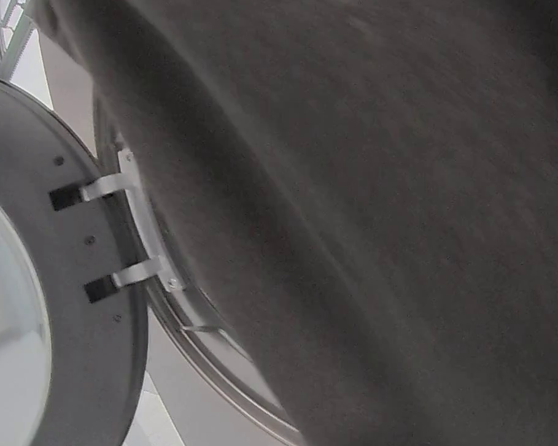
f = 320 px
> Which is farther away in this picture, the point at [199, 409] or the point at [110, 243]?
The point at [199, 409].
> What depth does the camera see the point at [204, 350] at?
10.7 in.
> Is the point at [172, 397] out past 7 in from the camera? Answer yes or no.
Yes.
> From the viewpoint of this shot, is the point at [65, 91] under 5 in away? Answer yes or no.
No.
